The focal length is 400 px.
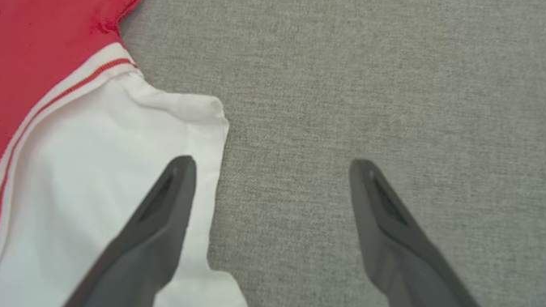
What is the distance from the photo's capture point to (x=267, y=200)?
162mm

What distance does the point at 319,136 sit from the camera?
0.172 metres

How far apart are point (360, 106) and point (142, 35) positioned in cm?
11.0

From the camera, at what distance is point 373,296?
5.93 inches

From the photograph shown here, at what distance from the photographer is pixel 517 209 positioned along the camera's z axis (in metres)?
0.161

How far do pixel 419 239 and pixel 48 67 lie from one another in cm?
17.8

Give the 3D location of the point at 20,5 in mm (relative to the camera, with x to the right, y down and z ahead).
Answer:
(-130, -76, 195)

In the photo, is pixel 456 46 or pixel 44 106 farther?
pixel 456 46

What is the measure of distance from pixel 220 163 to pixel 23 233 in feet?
0.266

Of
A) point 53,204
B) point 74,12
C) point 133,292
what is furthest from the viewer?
point 74,12

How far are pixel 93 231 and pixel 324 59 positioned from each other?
0.402 ft

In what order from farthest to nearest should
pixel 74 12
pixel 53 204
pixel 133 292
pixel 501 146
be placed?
pixel 74 12
pixel 501 146
pixel 53 204
pixel 133 292

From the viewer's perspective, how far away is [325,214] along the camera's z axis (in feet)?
0.527

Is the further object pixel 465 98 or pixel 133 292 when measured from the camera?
pixel 465 98

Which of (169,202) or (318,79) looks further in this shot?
(318,79)

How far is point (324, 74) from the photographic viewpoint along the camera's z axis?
0.600 feet

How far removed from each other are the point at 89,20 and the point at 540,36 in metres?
0.222

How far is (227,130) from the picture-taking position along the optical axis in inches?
6.51

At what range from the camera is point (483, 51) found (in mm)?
190

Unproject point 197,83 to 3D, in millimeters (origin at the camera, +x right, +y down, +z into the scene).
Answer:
(-35, -32, 180)

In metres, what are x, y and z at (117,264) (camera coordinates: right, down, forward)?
(-0.027, 0.019, 0.069)

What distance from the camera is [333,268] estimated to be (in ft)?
0.506

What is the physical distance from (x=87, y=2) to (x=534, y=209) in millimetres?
225
